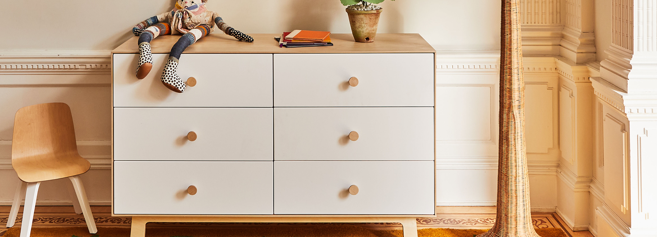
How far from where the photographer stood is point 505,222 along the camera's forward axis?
2108mm

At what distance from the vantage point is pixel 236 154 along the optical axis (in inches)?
83.5

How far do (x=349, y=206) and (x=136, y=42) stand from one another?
1.06 metres

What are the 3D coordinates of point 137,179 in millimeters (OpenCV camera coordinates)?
(-726, 230, 2126)

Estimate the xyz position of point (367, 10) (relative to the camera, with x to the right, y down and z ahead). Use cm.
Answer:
(15, -43, 225)

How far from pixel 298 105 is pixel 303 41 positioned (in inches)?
9.8

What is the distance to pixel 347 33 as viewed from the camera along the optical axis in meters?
2.55

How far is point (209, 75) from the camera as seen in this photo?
6.73ft

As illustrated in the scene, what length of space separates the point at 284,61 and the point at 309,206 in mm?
558

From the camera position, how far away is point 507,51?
2.01 meters

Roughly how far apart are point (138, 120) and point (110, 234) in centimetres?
58

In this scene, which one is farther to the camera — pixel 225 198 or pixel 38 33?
pixel 38 33

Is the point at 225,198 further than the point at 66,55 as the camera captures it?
No

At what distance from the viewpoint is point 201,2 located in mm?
2452

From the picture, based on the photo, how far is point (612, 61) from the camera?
6.93 feet

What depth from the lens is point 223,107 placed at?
6.83ft

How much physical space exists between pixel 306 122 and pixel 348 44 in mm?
360

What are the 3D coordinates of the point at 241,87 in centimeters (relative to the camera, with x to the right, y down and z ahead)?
(-32, -11, 207)

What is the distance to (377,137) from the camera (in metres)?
2.11

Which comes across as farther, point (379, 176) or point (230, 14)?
point (230, 14)

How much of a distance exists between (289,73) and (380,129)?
39 cm
